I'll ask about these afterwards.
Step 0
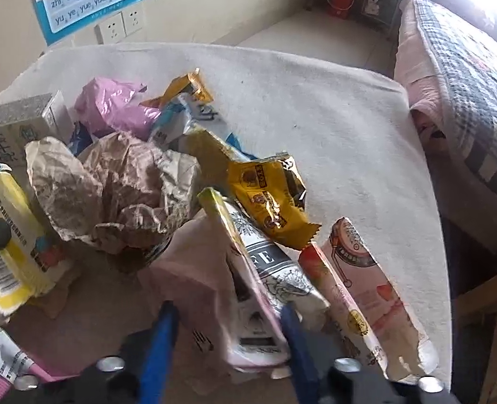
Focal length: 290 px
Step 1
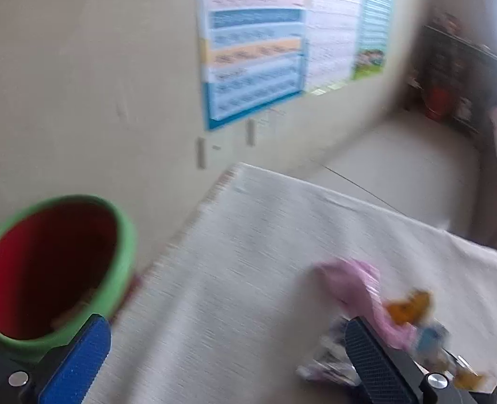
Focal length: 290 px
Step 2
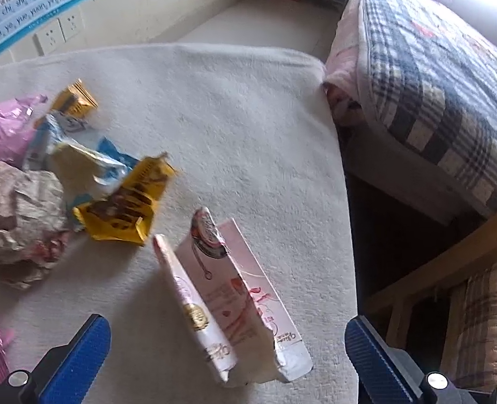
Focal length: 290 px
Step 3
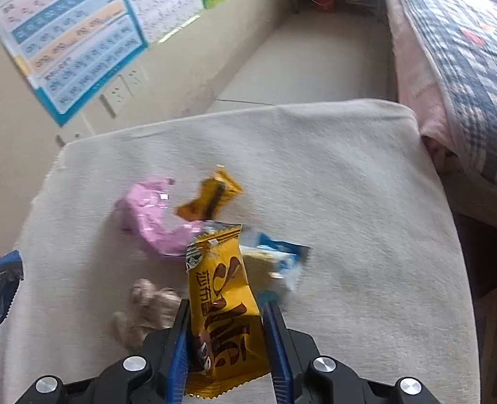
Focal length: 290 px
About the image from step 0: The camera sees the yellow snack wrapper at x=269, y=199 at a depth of 16.3 centimeters.
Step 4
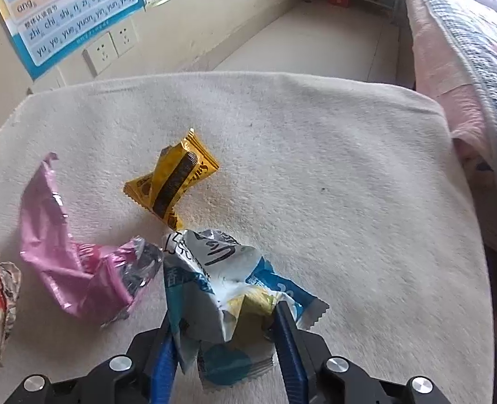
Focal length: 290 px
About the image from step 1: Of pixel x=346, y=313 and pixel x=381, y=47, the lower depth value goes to pixel x=346, y=313.
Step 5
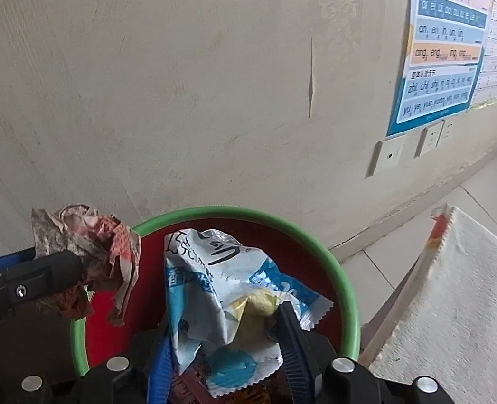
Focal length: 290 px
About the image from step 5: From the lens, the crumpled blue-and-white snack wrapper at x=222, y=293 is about 10.4 centimeters away.
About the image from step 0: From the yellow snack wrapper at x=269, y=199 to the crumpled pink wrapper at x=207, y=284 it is 6.8 centimeters.
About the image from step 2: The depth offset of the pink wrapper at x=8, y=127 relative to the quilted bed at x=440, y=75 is -13.5 centimeters.
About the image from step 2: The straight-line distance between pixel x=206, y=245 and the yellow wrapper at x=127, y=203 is 6.0 centimeters.
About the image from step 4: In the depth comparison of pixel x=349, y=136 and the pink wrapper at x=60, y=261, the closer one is the pink wrapper at x=60, y=261.
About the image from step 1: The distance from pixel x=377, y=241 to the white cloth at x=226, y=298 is 21.9 centimeters.
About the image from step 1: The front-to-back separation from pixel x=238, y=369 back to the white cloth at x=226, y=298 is 5.8 centimeters.
